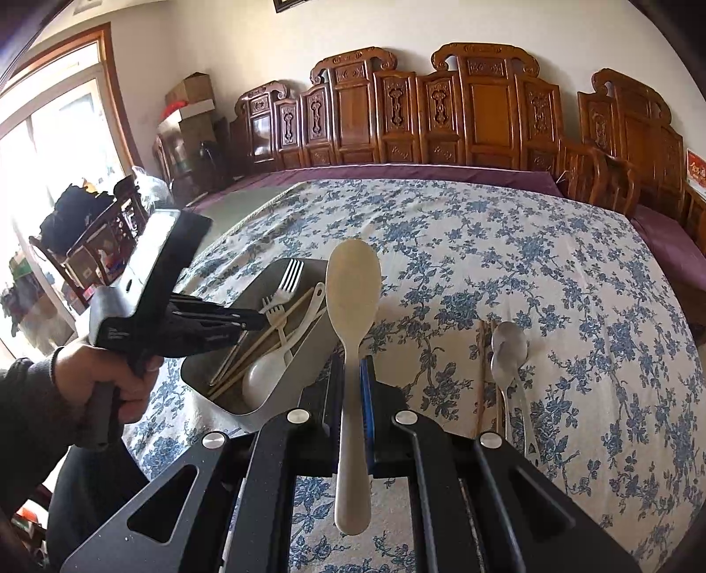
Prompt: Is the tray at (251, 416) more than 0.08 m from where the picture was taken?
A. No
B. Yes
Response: B. Yes

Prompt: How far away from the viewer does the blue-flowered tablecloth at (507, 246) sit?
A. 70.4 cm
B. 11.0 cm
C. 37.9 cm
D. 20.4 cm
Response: C. 37.9 cm

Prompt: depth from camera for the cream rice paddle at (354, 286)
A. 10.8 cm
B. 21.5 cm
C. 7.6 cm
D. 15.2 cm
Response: D. 15.2 cm

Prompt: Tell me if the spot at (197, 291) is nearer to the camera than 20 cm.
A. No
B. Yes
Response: A. No

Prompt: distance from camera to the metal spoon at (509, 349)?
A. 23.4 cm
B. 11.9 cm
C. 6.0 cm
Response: A. 23.4 cm

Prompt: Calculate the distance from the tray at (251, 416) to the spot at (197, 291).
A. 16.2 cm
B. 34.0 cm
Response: B. 34.0 cm

